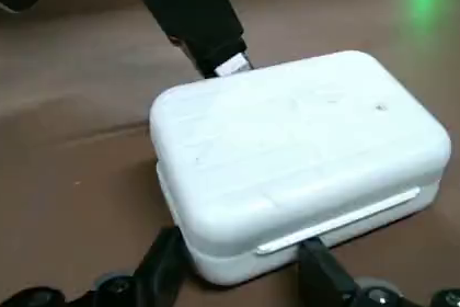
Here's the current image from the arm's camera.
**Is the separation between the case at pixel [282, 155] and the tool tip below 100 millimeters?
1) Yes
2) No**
1

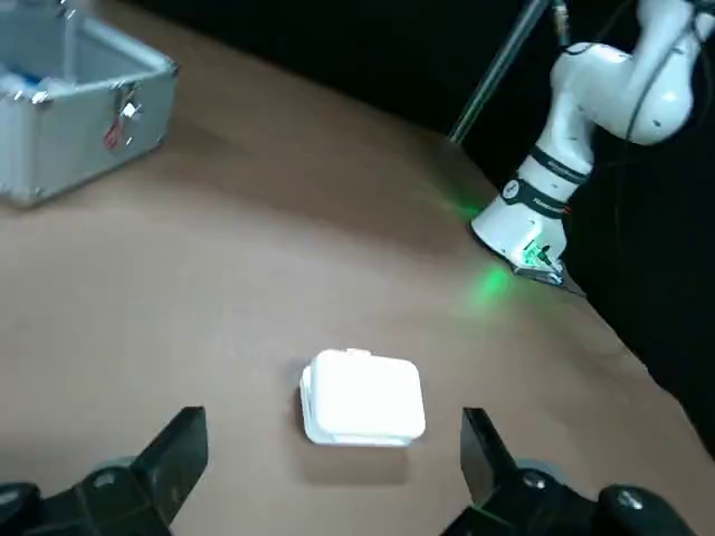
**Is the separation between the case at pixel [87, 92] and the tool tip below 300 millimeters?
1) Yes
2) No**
2

